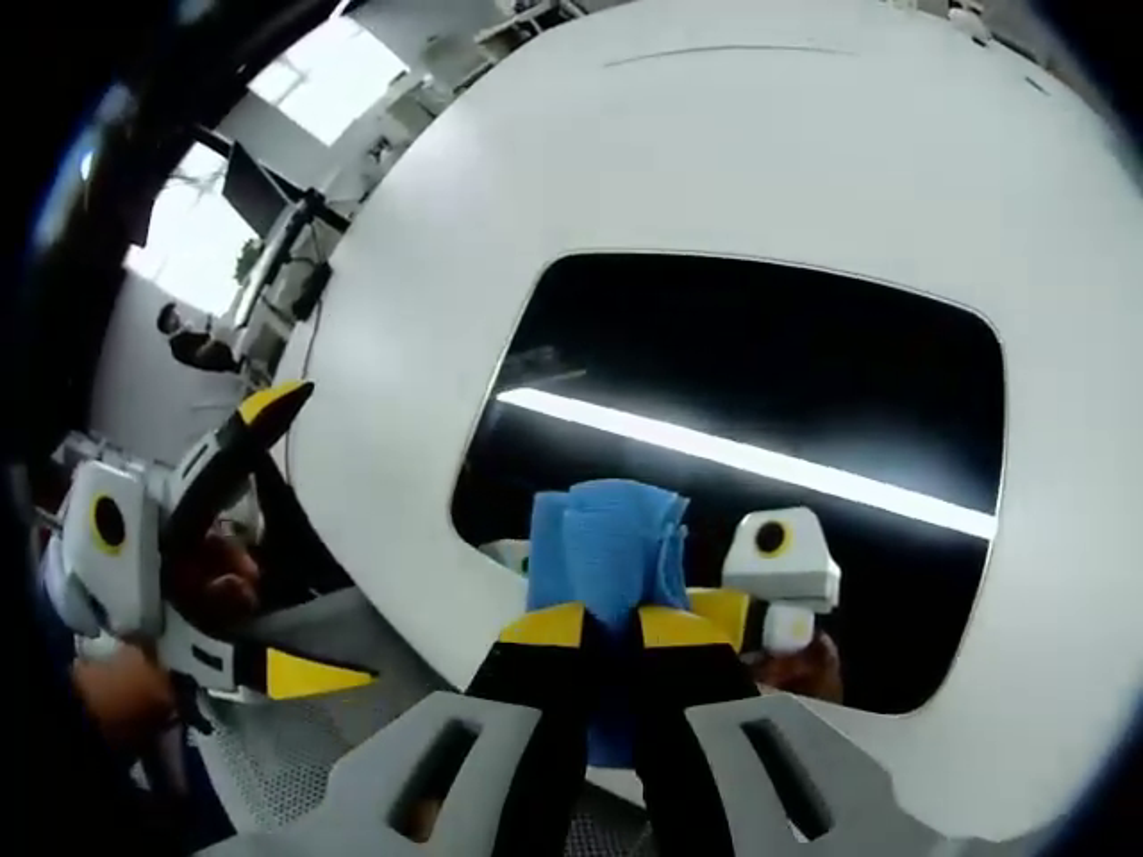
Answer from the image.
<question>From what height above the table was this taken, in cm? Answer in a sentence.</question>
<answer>It's 13.7 centimeters up.</answer>
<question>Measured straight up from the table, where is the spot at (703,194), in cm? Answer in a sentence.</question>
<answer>Its height is 0.0 centimeters.</answer>
